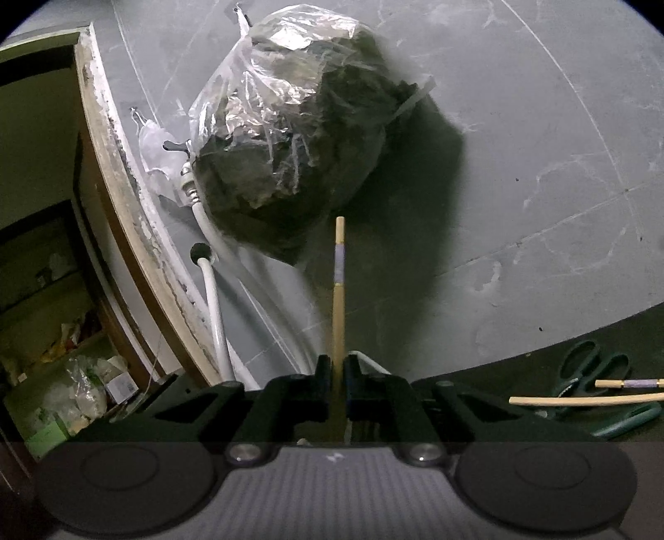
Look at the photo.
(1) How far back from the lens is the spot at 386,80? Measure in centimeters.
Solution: 22.9 cm
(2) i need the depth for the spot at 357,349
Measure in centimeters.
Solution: 49.8 cm
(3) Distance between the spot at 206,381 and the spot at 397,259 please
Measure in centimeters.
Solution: 42.7 cm
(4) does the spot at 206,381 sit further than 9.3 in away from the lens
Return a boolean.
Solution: true
